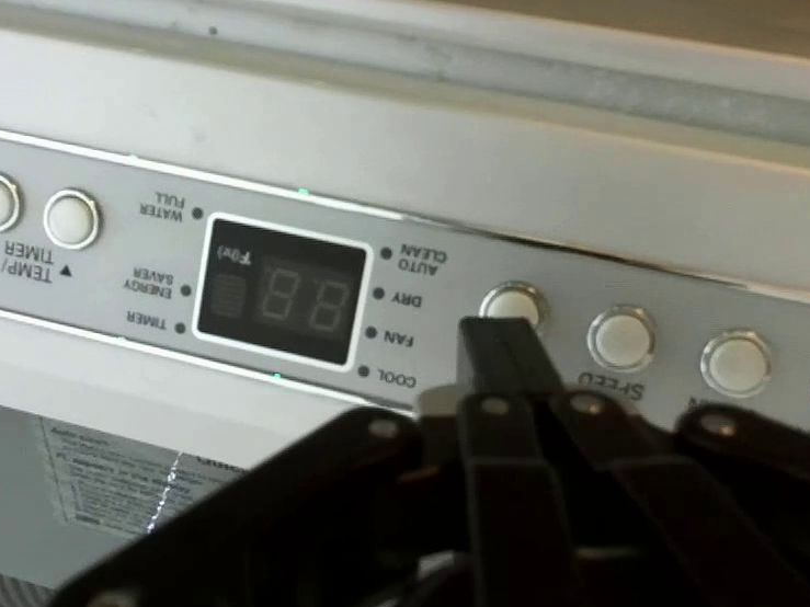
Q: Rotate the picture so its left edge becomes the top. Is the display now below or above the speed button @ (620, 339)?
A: above
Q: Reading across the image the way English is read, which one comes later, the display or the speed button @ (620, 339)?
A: the speed button
